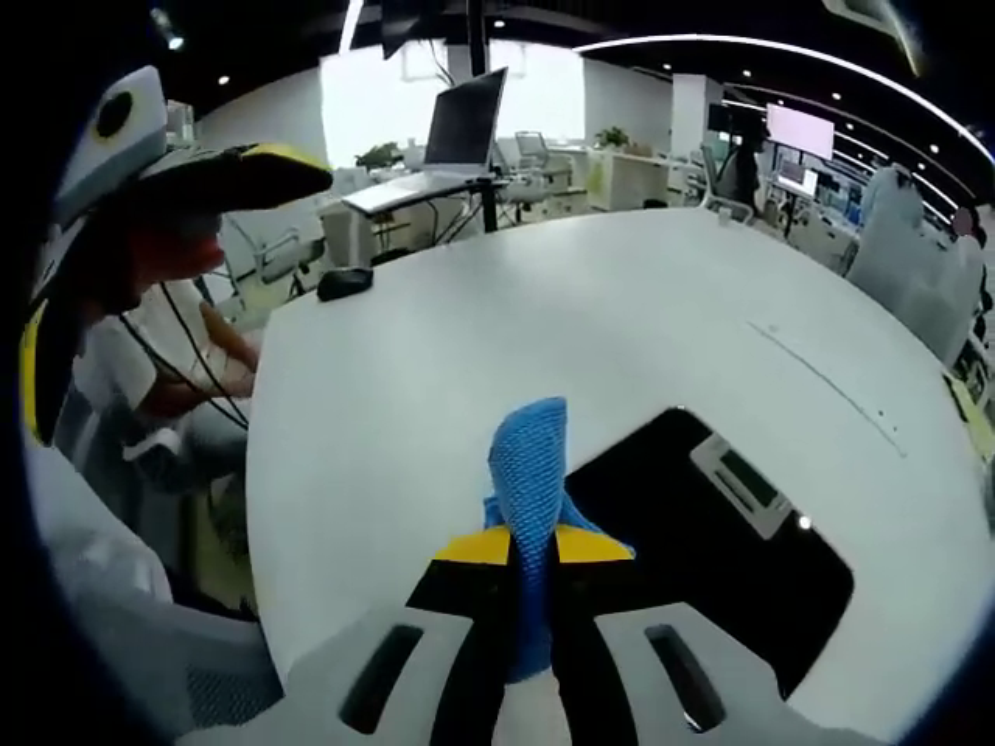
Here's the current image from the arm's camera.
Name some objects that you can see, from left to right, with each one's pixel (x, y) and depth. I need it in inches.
gray office chair: [289, 254]; 62.1 in
black computer mouse: [335, 283]; 17.1 in
green potted plant: [387, 154]; 78.4 in
laptop: [457, 154]; 23.9 in
computer monitor: [462, 131]; 22.8 in
gray office chair: [534, 153]; 127.2 in
green potted plant: [611, 137]; 123.1 in
black digital scale: [708, 529]; 6.7 in
gray office chair: [745, 213]; 56.0 in

